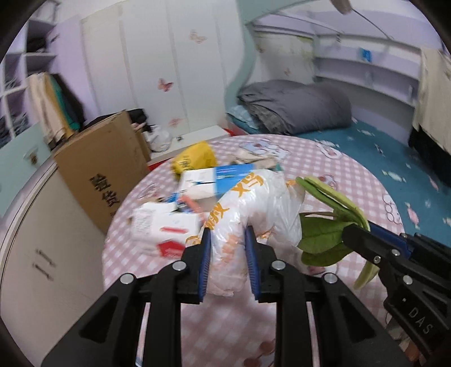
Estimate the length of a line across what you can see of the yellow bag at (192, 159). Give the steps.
Real span ≈ 9.6 cm
Edges: (170, 168), (214, 151)
Span in the image = √((214 − 170)² + (168 − 151)²) = 47 px
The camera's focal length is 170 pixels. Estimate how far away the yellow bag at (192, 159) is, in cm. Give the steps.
Depth = focal length × real span / span in the image = 170 × 9.6 / 47 = 34.7 cm
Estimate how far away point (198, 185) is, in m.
0.253
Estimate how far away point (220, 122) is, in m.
1.541
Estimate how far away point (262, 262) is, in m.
0.079
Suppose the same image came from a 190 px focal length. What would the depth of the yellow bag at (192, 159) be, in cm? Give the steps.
Depth = focal length × real span / span in the image = 190 × 9.6 / 47 = 38.8 cm
